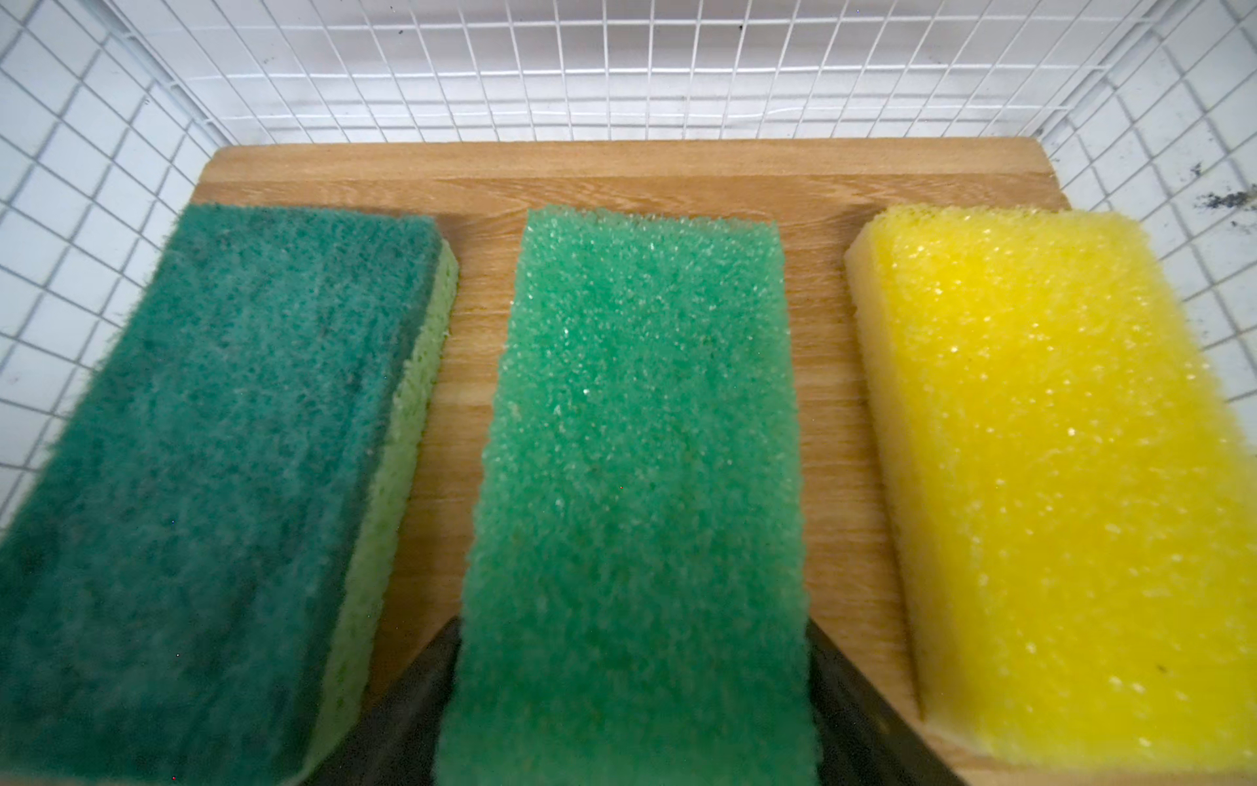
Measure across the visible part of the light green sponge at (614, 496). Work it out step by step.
Physical size ≈ 6.5 cm
Edges: (480, 496), (800, 496)
Size in the image = 800 - 480 = 320 px
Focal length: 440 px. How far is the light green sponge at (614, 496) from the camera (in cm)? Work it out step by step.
Depth = focal length · physical size / size in the image = 440 · 6.5 / 320 = 8.9 cm
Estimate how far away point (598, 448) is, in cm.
9.3
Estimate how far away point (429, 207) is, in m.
0.143
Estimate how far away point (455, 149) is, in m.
0.153
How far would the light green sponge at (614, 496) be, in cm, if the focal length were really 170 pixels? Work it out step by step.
Depth = focal length · physical size / size in the image = 170 · 6.5 / 320 = 3.5 cm
